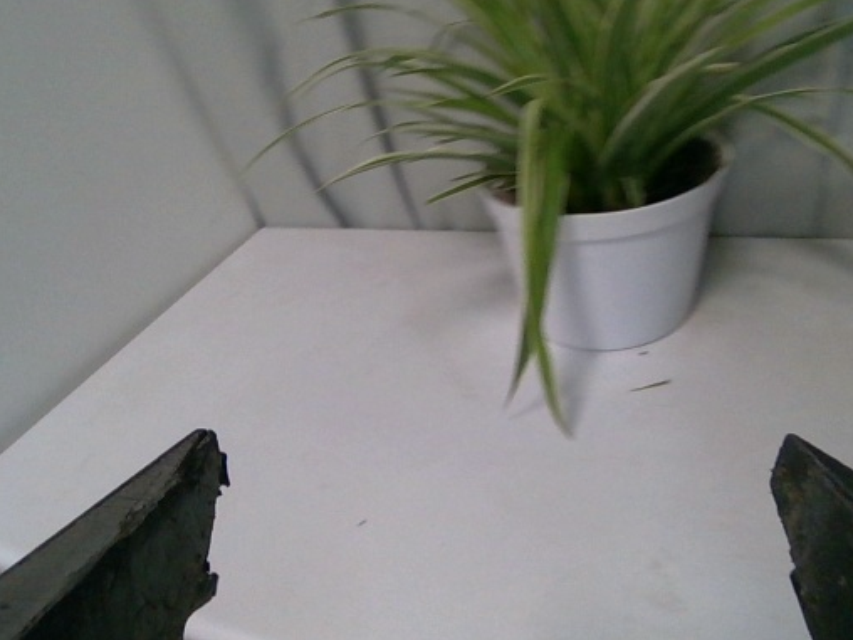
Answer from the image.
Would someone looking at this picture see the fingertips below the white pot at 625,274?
Yes.
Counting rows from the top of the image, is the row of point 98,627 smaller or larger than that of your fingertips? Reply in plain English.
The row number is larger for point 98,627.
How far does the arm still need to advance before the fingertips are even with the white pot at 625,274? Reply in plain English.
351 mm or so.
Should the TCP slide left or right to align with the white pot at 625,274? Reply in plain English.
I'm going with right.
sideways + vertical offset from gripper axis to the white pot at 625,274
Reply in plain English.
Go 133 mm to the right and 133 mm down.
